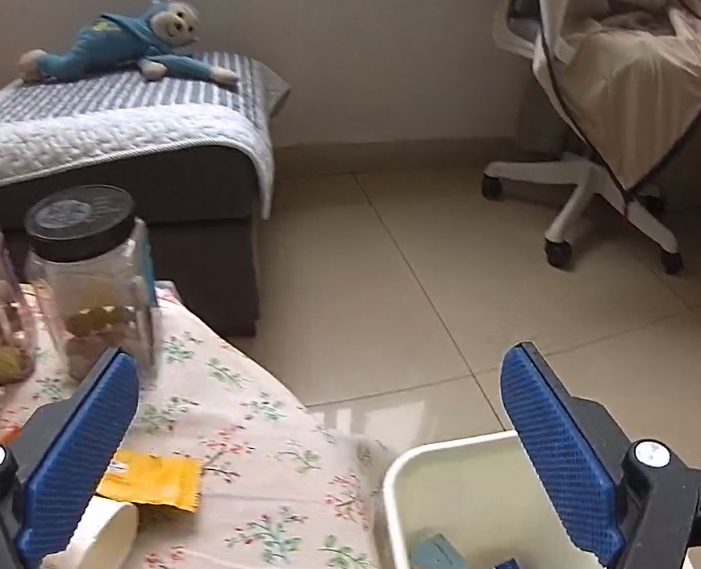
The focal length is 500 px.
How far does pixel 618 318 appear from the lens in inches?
36.20

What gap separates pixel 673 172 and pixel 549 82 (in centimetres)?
78.4

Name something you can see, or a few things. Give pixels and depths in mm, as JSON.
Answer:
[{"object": "white paper cup", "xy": [93, 550], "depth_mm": 247}, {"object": "white trash bin", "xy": [411, 478], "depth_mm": 382}, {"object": "light blue milk carton", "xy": [437, 562], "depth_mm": 442}, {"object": "yellow wrapper", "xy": [157, 482], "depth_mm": 329}, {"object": "blanket", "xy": [597, 75], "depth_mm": 748}, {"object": "floral tablecloth", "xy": [250, 566], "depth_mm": 298}]

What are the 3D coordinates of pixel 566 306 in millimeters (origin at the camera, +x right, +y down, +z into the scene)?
(439, 54, 948)

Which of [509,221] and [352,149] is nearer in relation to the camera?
[509,221]

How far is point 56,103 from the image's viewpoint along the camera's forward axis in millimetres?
665

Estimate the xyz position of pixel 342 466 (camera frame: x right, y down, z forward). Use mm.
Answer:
(-5, 145, 379)

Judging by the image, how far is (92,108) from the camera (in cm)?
62.9

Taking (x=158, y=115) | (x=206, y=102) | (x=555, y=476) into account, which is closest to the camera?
(x=555, y=476)

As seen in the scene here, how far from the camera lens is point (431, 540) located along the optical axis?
45.0cm

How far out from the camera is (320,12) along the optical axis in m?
1.088

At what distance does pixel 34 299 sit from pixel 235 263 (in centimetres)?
31.4

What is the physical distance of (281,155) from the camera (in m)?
1.287

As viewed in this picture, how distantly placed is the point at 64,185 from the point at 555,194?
1.206 m

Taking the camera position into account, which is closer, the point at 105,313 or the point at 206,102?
the point at 105,313

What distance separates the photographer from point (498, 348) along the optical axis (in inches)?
33.65

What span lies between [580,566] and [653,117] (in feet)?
2.420

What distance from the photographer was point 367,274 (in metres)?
1.006
